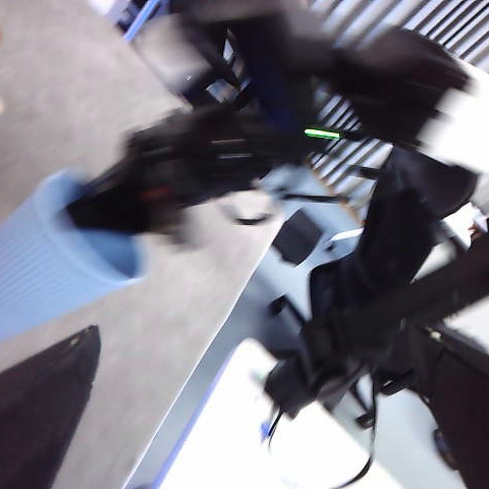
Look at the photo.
My fingers vs the pale blue ribbed plastic cup at (41, 267): how far apart, left to right, in cm? Positive means left.
13.2

Range to the pale blue ribbed plastic cup at (41, 267), in cm?
28.5

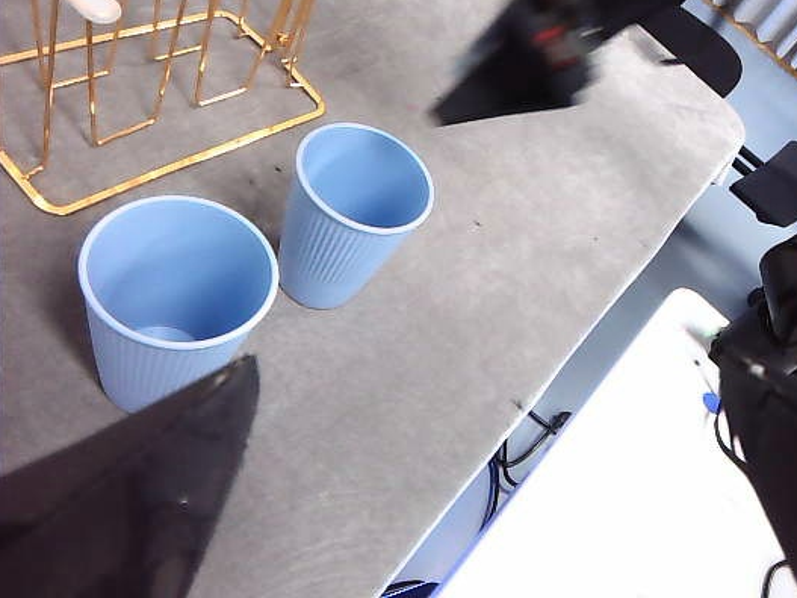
My fingers vs the pale blue ribbed plastic cup at (179, 273): how far apart, left to right, in cm? Positive means left.
16.5

Range to the pale blue ribbed plastic cup at (179, 273), in cm?
36.7

